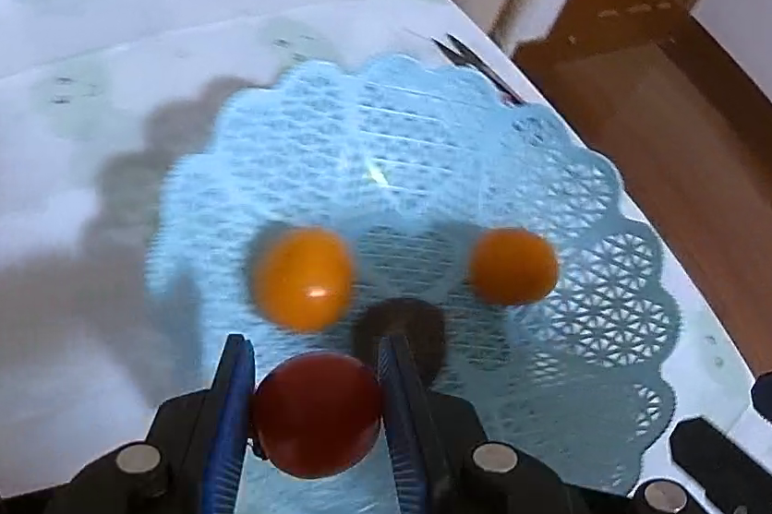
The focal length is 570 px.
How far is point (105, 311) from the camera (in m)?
0.222
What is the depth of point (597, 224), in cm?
24.8
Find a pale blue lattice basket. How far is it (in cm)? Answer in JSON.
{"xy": [405, 157], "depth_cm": 27.4}
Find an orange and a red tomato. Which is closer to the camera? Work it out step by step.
Orange: at (303, 273), depth ≈ 21.0 cm
Red tomato: at (319, 411), depth ≈ 11.0 cm
Comparison: 11.0 < 21.0
Closer to the camera: red tomato
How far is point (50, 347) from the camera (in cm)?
20.8
